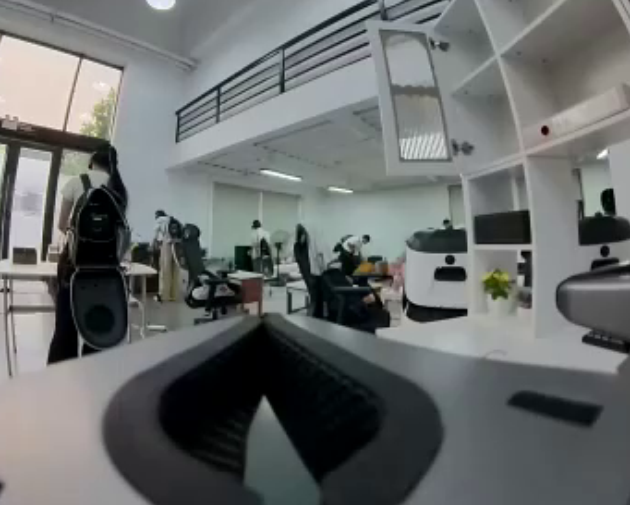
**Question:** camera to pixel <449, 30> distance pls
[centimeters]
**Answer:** approximately 93.1 cm

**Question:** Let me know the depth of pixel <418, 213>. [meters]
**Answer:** approximately 6.519 m

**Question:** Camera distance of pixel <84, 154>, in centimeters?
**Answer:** approximately 374.2 cm

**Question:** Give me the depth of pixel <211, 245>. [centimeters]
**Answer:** approximately 583.9 cm

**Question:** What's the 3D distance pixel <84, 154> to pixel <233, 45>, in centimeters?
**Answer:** approximately 348.6 cm

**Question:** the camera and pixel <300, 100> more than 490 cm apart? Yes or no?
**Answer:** no

